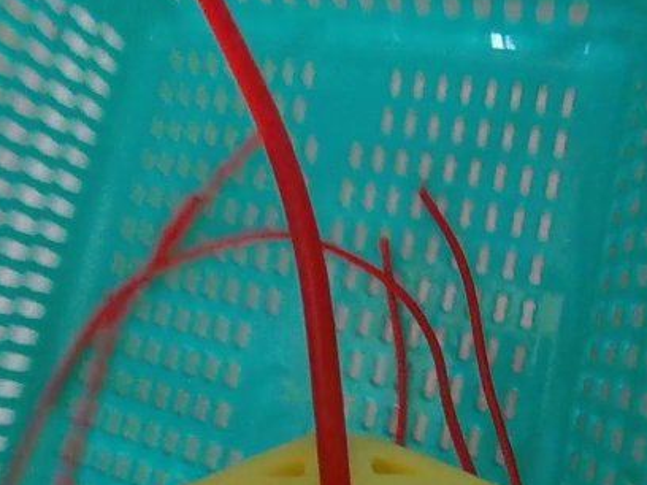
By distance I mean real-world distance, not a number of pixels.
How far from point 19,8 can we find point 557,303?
0.217 metres

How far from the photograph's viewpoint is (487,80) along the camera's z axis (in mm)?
224

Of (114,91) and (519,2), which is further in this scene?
(114,91)

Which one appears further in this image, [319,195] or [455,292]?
[319,195]

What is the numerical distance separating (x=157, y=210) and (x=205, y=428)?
89 mm

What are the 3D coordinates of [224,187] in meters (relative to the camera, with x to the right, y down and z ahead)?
(-0.039, -0.022, 0.249)

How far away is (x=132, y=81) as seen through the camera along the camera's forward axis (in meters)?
0.266

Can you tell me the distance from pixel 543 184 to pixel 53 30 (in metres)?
0.191

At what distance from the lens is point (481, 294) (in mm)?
212

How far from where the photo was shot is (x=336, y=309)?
22.7 cm

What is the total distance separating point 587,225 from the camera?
20.5 centimetres

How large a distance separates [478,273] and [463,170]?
3.7 cm

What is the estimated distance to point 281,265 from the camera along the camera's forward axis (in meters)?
0.235

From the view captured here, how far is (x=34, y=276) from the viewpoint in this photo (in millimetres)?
247

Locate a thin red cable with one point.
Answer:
(298,222)

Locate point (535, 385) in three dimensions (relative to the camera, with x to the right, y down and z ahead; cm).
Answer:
(6.9, 4.7, 20.2)

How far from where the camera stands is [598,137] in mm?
209

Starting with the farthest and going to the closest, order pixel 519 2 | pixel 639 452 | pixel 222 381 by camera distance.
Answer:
pixel 222 381 → pixel 519 2 → pixel 639 452
